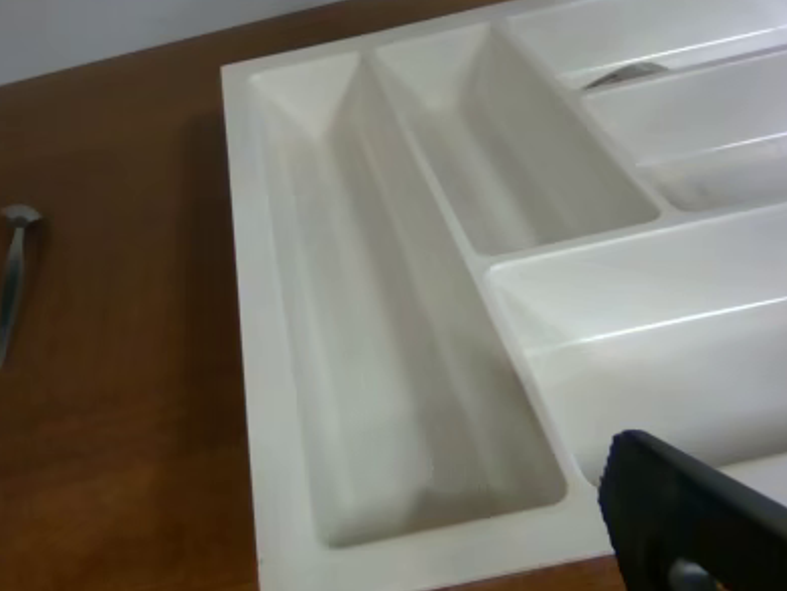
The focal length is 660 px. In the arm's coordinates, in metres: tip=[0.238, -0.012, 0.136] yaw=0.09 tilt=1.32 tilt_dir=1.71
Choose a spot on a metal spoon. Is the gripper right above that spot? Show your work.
Metal spoon: pixel (21, 214)
Where the gripper would land: below the picture
Error right in the picture ≈ -0.211 m
Error up in the picture ≈ 0.282 m
Picture right, in the arm's axes = (cos(yaw), sin(yaw)) = (cos(0.09), sin(0.09)) = (0.996, 0.090)
Picture up, in the arm's axes = (-sin(yaw), cos(yaw)) = (-0.090, 0.996)
Move = error right · picture right + error up · picture up = -0.211 · (0.996, 0.090) + 0.282 · (-0.090, 0.996) = (-0.236, 0.262) m
New position = tip + move = (0.238, -0.012) + (-0.236, 0.262) = (0.002, 0.250) m
Length of the move = √((-0.236)² + 0.262²) = 0.353 m
Lined up (within 0.02 m)? 0.353 ≥ 0.02, so no
